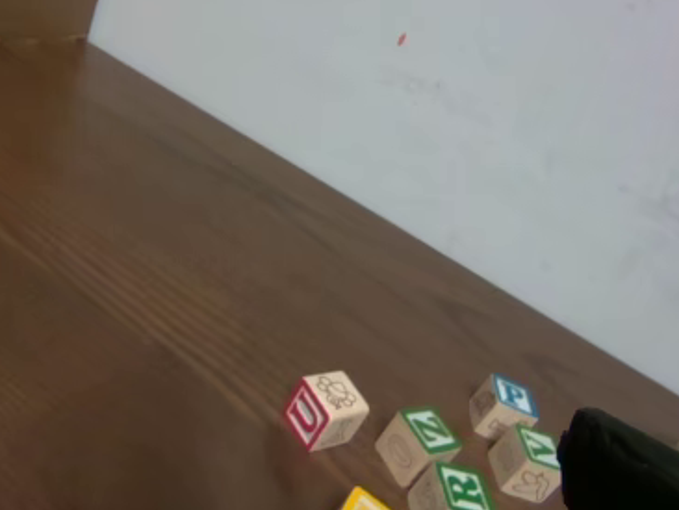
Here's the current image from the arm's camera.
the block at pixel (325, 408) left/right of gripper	right
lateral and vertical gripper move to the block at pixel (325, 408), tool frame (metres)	right: 0.032; down: 0.151
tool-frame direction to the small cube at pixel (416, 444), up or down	down
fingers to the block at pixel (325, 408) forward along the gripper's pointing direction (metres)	0.174
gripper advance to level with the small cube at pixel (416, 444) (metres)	0.172
